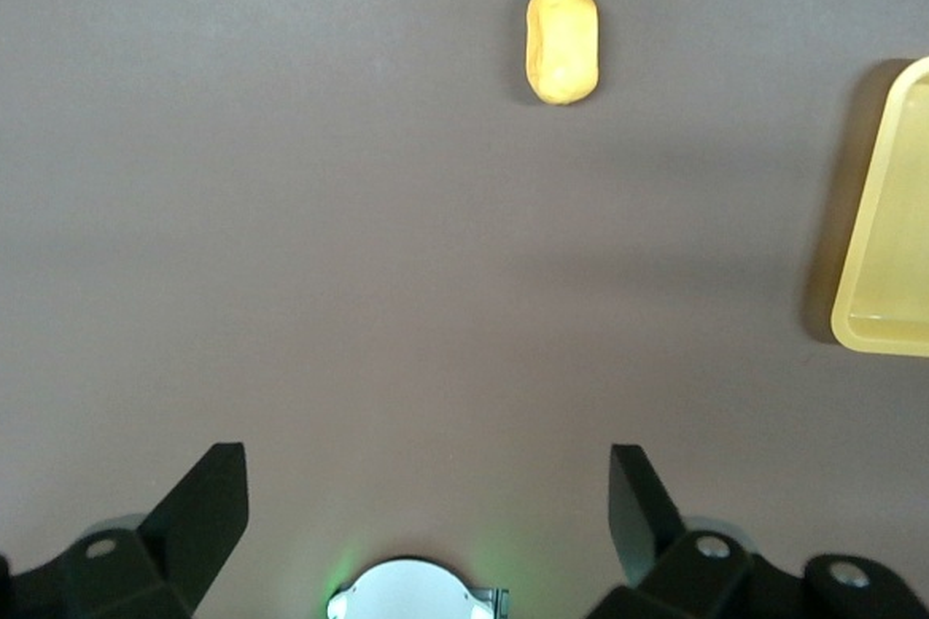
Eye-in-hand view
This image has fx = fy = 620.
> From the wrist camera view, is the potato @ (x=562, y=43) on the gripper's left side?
no
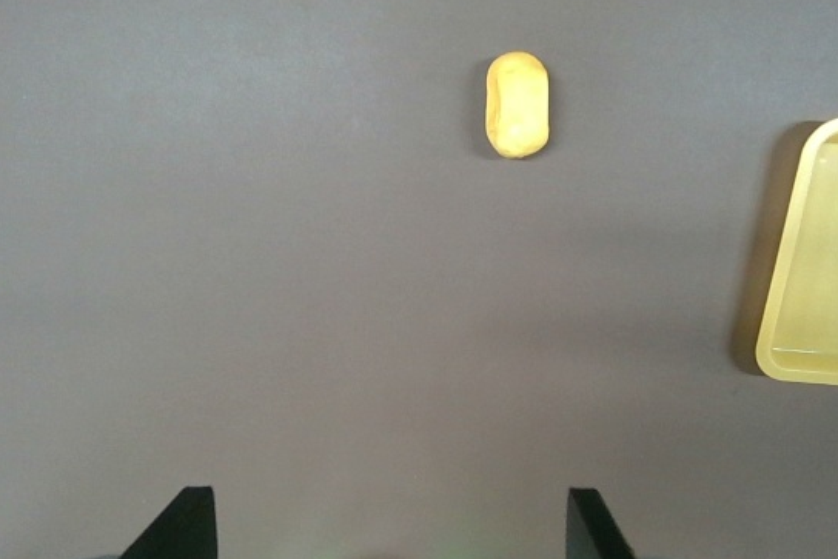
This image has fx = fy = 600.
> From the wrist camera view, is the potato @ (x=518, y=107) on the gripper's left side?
no
